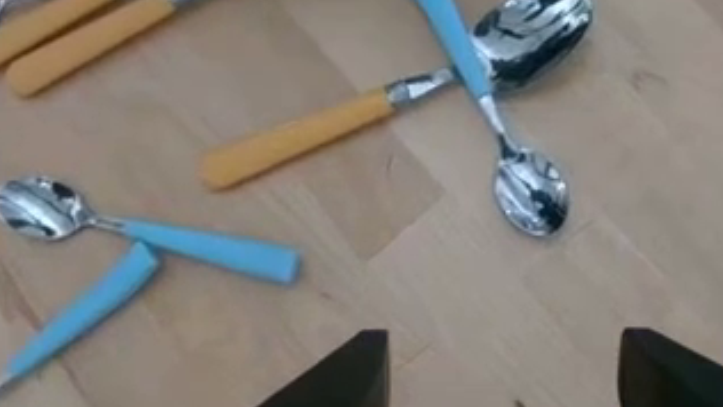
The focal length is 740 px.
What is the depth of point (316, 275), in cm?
33.2
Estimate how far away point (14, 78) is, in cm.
36.9
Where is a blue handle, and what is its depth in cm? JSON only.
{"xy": [248, 257], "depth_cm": 33.0}
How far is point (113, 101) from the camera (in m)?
0.364
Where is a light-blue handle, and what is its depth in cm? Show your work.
Pixel: (131, 273)
Edges: (11, 378), (152, 254)
Apparent span = sqrt((152 - 11)^2 + (378 - 254)^2) = 188 px
Physical span: about 9.0 cm
Depth = focal length * physical span / apparent span = 740 * 9.0 / 188 = 35.4 cm
